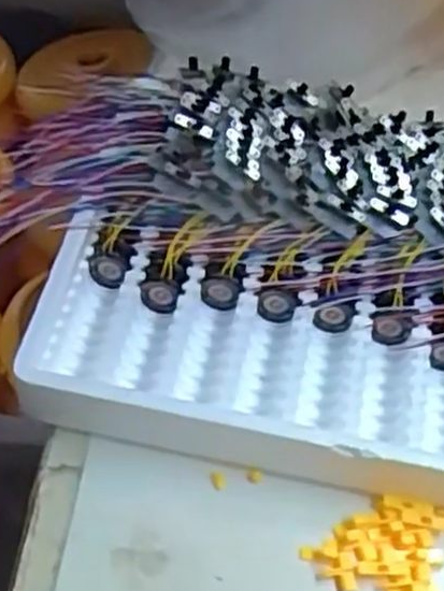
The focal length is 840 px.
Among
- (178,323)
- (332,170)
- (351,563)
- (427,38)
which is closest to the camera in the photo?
(351,563)

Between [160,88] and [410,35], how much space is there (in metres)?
0.19

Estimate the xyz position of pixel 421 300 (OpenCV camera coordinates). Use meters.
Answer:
(0.113, 0.003, 0.480)

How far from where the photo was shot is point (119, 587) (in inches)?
15.43

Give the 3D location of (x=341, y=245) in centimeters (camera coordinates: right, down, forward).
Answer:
(6.9, -2.8, 49.3)

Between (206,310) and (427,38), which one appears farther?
(427,38)

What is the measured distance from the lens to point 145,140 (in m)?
0.52

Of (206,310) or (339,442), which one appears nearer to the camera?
(339,442)

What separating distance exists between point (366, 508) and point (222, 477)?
75 millimetres

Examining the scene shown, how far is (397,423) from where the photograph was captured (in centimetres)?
44.0

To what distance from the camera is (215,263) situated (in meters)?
0.48

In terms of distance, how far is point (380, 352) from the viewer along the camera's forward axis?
48.1cm

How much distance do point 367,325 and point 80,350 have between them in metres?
0.16

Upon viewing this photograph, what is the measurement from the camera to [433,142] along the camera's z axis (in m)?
0.54

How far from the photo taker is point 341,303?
18.75 inches

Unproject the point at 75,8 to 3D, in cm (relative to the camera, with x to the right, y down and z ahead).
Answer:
(-17.5, -34.1, 103.3)

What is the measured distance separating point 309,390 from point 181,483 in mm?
86

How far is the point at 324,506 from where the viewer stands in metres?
0.43

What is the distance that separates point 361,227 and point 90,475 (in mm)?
211

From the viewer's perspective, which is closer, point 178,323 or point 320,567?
point 320,567

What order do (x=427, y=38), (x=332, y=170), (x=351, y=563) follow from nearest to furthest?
(x=351, y=563) → (x=332, y=170) → (x=427, y=38)

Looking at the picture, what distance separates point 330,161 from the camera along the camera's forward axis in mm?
518

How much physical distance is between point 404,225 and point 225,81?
0.16m
